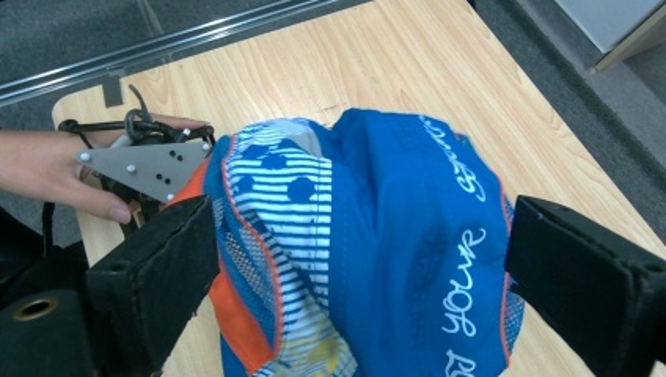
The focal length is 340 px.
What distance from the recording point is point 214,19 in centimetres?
126.3

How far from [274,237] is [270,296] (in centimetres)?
2.9

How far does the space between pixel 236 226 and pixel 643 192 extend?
1.432 m

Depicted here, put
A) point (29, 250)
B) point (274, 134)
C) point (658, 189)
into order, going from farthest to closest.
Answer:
point (658, 189), point (29, 250), point (274, 134)

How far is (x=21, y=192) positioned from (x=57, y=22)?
132.8 cm

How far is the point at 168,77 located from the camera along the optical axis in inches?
17.43

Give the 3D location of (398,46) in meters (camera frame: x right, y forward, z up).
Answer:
(0.094, 0.488, 0.203)

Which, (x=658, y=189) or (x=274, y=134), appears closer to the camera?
(x=274, y=134)

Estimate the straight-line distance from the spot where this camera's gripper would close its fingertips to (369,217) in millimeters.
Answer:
10

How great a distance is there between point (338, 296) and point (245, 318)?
0.065 m

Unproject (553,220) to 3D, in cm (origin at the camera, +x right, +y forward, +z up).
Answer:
(5.1, 7.8, -0.8)

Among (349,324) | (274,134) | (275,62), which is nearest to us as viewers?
(349,324)

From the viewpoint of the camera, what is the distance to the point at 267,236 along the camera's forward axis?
133 mm

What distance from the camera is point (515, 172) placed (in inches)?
16.71

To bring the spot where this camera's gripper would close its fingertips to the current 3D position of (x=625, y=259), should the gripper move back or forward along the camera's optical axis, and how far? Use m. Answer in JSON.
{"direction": "back", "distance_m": 0.051}

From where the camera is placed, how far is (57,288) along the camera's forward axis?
0.402 m

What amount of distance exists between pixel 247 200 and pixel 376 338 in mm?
70

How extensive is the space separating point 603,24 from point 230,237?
60.87 inches

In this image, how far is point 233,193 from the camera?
0.139 meters

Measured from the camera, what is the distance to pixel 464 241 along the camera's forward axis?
0.133m

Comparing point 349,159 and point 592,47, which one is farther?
point 592,47

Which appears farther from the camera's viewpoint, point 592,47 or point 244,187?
point 592,47

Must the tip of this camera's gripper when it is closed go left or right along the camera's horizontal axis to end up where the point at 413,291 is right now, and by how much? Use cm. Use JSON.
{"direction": "right", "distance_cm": 2.2}

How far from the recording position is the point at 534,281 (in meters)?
0.084

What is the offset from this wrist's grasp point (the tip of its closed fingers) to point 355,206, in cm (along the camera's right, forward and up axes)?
(-0.1, 0.9, 0.0)

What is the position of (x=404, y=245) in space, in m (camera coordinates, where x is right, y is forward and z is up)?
(0.025, 0.119, -0.020)

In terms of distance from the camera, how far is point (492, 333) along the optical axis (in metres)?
0.146
